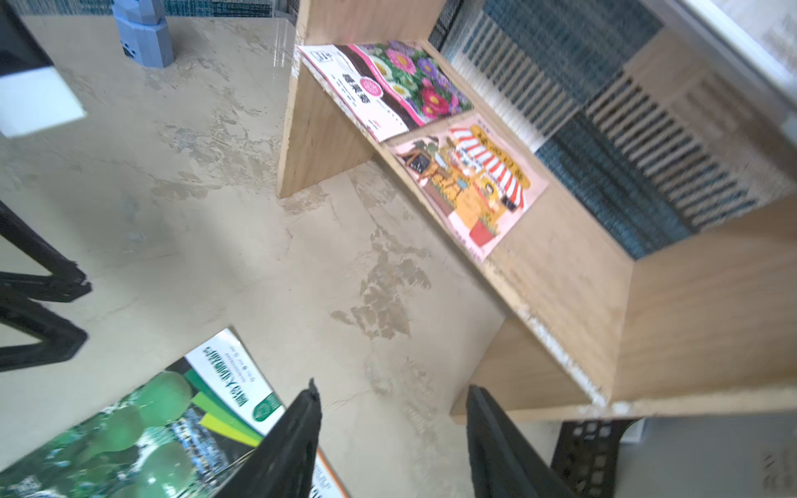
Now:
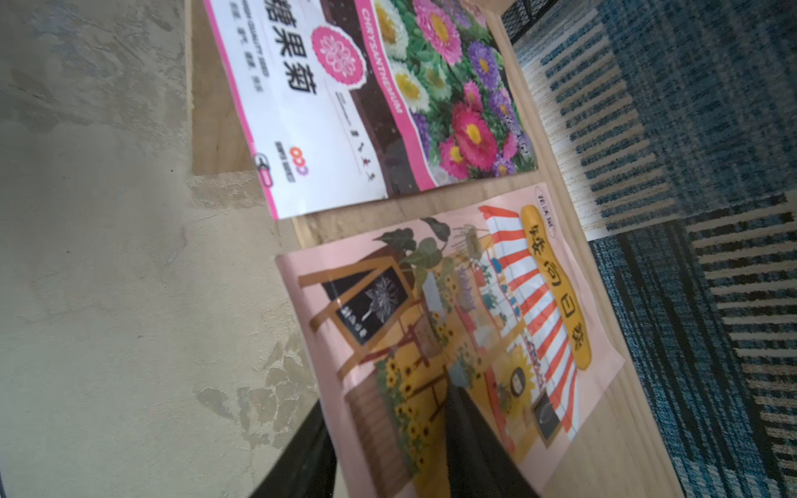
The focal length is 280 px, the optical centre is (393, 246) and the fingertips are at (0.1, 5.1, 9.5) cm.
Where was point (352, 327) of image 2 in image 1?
[415, 169]
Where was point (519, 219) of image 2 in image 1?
[469, 131]
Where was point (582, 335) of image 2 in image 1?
[521, 174]
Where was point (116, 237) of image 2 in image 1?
[257, 241]
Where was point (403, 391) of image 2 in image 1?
[441, 186]
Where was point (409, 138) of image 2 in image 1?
[408, 108]
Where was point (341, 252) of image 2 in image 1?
[401, 149]
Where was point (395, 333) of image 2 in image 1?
[431, 171]
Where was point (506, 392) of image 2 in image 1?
[485, 191]
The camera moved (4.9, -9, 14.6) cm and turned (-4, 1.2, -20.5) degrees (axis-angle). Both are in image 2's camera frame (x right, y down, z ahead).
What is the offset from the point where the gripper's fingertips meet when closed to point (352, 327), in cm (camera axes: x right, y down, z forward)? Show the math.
Match in image 1: (415, 169)
Lens distortion: small, but non-square pixels can throw off triangulation
Depth ≈ 8.4 cm
Right of the camera = (x - centre x) · depth / focal length = (352 - 393) · 8.4 / 280 = -1.2 cm
Down from the camera = (y - centre y) · depth / focal length = (327 - 246) · 8.4 / 280 = 2.4 cm
Offset = (right, down, depth) - fingertips = (-1.2, 2.4, 8.4) - (0.1, 5.1, 9.5) = (-1.3, -2.7, -1.1) cm
Between the fingers? no
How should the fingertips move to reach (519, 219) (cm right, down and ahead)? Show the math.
Match in image 1: (469, 131)
Lens distortion: small, but non-square pixels can throw off triangulation
Depth ≈ 15.7 cm
Right of the camera = (x - centre x) · depth / focal length = (519 - 393) · 15.7 / 280 = 7.1 cm
Down from the camera = (y - centre y) · depth / focal length = (219 - 246) · 15.7 / 280 = -1.5 cm
Offset = (right, down, depth) - fingertips = (7.1, -1.5, 15.7) - (0.1, 5.1, 9.5) = (7.0, -6.6, 6.2) cm
Between the fingers? no
